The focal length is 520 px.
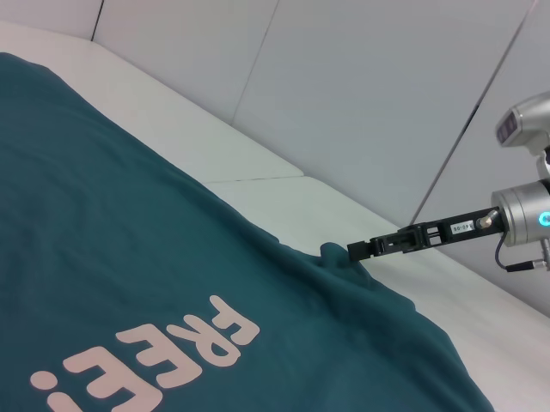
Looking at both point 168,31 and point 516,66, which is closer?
point 516,66

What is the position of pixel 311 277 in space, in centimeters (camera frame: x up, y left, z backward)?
(-6.2, -3.8, -47.3)

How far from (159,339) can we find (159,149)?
0.39m

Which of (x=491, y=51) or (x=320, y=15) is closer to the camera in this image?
(x=491, y=51)

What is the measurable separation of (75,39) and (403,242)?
827 mm

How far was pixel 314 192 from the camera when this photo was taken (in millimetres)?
804

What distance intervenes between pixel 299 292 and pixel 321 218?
0.25 m

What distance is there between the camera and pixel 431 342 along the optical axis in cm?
42.6

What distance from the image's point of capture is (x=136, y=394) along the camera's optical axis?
11.17 inches

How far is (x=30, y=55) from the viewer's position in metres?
0.81

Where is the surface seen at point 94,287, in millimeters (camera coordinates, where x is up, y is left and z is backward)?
(-53, 117, -354)

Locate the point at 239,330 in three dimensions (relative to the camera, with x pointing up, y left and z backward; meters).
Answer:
(-0.088, 0.022, -0.380)

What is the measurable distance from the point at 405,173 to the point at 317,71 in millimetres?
224

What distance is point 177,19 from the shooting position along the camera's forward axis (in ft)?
3.29

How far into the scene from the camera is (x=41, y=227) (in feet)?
1.28

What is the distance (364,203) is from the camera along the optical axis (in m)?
0.85

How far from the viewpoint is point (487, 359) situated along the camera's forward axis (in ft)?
1.72

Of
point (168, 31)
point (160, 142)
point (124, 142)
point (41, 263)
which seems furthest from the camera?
point (168, 31)

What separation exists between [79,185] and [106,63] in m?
0.58

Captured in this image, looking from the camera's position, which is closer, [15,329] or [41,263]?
[15,329]

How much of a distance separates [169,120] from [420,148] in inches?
15.24

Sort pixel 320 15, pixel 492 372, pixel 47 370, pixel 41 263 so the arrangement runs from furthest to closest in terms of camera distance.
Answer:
pixel 320 15 > pixel 492 372 > pixel 41 263 > pixel 47 370

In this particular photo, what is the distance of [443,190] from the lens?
30.92 inches
